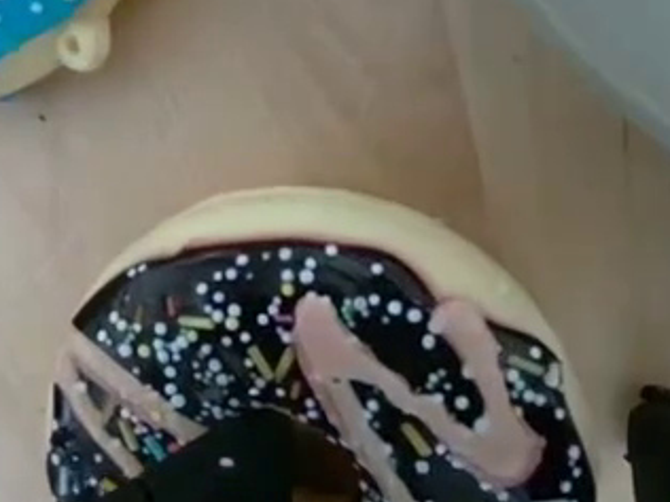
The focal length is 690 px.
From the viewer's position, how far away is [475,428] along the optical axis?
0.271ft

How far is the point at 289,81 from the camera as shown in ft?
0.317

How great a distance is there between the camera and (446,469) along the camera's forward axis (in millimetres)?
85

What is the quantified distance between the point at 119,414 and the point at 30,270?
34mm

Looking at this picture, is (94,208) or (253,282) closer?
(253,282)

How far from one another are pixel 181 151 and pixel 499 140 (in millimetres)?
46

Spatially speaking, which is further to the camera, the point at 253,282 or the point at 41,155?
the point at 41,155

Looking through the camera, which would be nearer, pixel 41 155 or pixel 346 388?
pixel 346 388

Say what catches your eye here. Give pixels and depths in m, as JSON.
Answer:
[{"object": "chocolate donut", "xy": [319, 435], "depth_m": 0.090}]

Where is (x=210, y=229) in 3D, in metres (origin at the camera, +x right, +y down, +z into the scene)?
(-0.016, -0.003, 0.090)

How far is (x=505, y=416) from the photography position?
0.268 ft

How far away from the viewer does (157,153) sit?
10.5cm

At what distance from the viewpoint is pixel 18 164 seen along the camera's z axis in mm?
112

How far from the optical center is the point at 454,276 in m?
0.082

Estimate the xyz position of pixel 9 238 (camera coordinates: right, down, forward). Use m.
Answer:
(-0.052, -0.002, 0.116)

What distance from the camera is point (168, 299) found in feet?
0.296

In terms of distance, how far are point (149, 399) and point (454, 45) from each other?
62 millimetres

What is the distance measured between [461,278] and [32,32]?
6.5 centimetres
